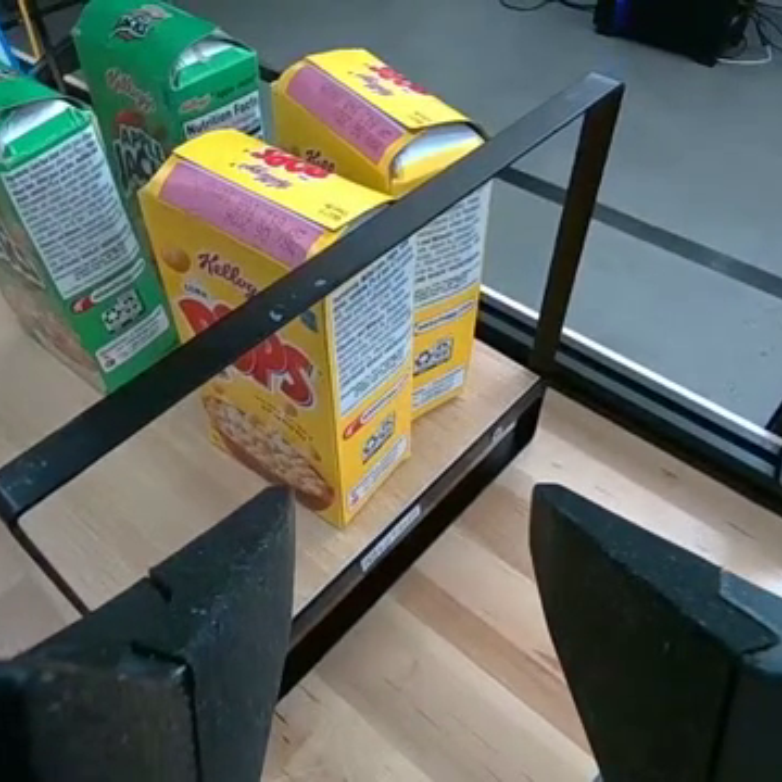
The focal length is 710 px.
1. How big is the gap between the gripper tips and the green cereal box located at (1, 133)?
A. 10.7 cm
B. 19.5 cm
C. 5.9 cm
B
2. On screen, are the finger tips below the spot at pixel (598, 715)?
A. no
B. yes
A
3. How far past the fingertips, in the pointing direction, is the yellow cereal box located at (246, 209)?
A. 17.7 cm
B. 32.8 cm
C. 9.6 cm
C
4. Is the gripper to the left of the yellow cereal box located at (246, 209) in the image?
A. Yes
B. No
B
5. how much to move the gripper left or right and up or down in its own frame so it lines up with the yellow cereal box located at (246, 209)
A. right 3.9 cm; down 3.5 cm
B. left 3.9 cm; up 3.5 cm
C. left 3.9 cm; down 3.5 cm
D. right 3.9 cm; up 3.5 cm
B
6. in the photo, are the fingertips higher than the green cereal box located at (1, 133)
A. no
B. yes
A
